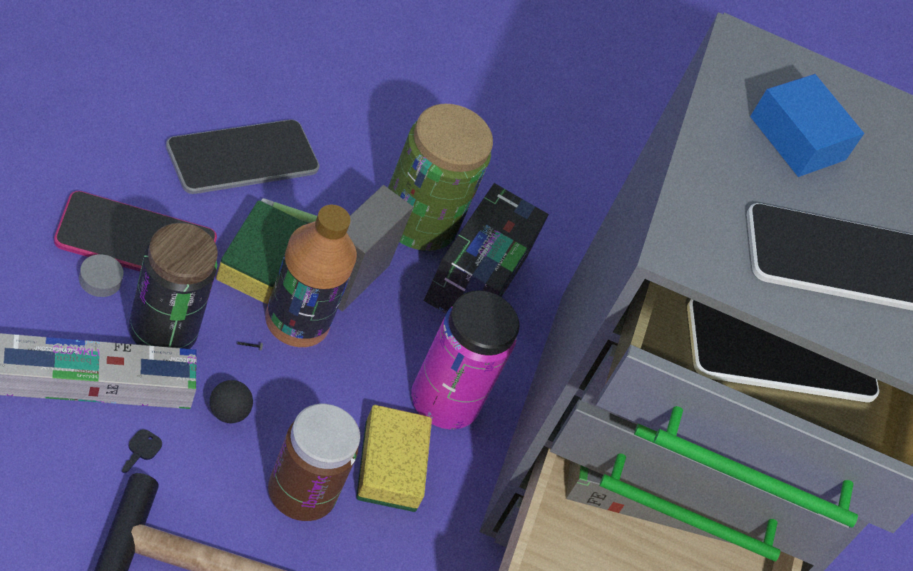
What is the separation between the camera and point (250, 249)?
1.718 m

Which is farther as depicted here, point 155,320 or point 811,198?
point 155,320

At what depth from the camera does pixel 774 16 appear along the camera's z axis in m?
2.198

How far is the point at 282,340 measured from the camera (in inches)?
67.15

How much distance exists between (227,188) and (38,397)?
318 millimetres

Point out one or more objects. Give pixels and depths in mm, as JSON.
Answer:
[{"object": "sponge", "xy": [394, 458], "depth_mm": 1629}, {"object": "jar", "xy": [314, 462], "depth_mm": 1519}]

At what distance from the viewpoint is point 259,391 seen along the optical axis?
1.667m

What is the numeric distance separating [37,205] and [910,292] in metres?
0.840

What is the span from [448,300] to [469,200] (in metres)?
0.103

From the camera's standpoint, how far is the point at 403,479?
1618 millimetres

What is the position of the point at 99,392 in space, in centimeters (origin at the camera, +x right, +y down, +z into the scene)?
(-32.2, 9.7, 159.9)

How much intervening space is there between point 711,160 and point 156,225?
597mm

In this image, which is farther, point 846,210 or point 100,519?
point 100,519

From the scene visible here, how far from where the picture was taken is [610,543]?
1561 mm

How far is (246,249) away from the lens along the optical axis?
171.7 cm

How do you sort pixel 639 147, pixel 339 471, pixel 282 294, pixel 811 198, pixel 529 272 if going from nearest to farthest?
pixel 811 198
pixel 339 471
pixel 282 294
pixel 529 272
pixel 639 147

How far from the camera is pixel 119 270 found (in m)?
1.688

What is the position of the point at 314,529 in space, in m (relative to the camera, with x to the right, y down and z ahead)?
(-0.128, 0.219, 1.597)
